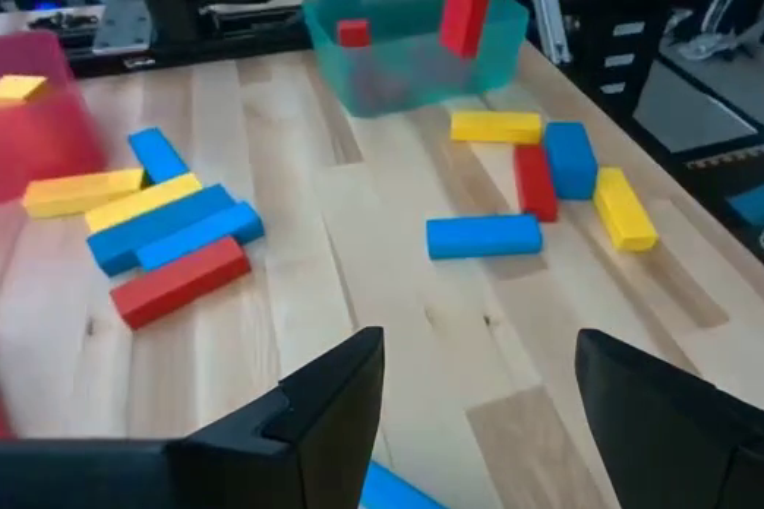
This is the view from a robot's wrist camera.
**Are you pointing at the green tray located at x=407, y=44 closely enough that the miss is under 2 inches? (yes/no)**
no

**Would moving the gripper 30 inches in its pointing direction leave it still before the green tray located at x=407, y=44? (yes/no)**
no

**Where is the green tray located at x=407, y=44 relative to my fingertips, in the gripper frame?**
1.5 inches left / 3.7 inches up / 12.9 inches forward

